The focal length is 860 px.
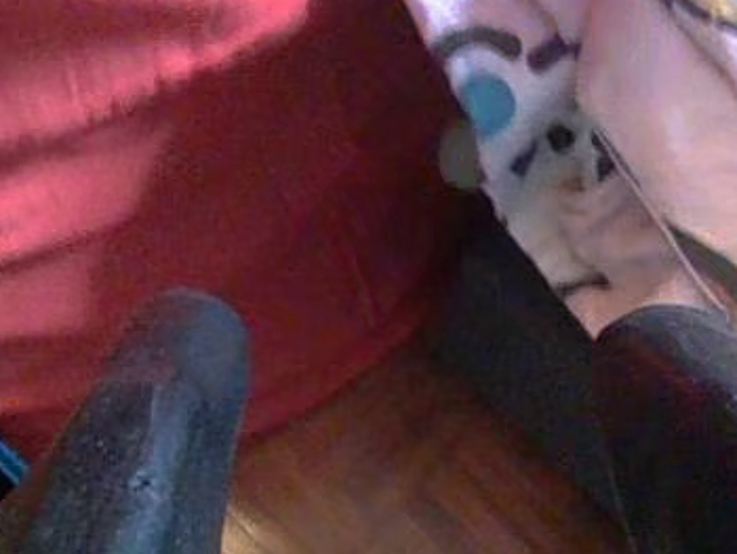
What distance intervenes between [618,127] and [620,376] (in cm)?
21.9

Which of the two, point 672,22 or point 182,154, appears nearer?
point 672,22

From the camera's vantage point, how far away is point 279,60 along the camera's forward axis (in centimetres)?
33.6

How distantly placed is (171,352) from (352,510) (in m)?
0.625

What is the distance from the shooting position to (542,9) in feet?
1.014

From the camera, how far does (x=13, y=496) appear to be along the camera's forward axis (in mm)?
66

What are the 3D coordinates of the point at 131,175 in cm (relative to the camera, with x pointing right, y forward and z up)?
(-9.3, 33.0, 3.9)

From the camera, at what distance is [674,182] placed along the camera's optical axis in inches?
11.57

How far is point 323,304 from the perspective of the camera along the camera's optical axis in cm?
54.9

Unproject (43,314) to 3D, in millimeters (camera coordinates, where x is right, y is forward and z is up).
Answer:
(-142, 366, -17)

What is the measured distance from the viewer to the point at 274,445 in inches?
27.29

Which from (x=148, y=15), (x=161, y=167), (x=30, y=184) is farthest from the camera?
(x=161, y=167)

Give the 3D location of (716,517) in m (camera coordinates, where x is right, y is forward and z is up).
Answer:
(0.030, 0.072, -0.021)

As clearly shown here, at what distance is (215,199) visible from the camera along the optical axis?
1.267ft

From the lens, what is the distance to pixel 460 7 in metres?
0.311

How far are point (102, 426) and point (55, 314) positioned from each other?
32.6 cm

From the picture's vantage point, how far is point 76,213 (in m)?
0.326

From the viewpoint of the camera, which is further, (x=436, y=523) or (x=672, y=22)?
(x=436, y=523)

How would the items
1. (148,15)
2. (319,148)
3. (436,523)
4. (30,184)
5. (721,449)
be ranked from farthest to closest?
(436,523), (319,148), (30,184), (148,15), (721,449)

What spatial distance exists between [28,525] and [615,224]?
30.6cm

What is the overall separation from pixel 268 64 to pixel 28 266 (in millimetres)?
125

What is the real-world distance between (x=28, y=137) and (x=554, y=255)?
22.6cm

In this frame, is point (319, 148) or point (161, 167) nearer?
point (161, 167)
